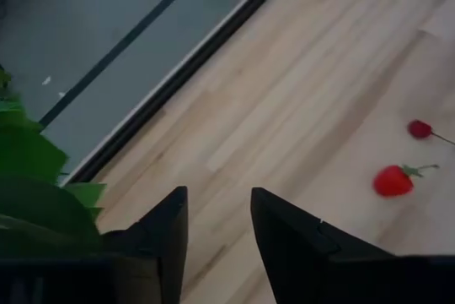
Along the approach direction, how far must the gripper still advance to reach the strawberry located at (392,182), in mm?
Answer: 229mm
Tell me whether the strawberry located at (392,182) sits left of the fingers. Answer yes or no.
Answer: no
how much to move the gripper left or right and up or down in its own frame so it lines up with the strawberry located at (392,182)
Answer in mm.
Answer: right: 251mm and down: 103mm
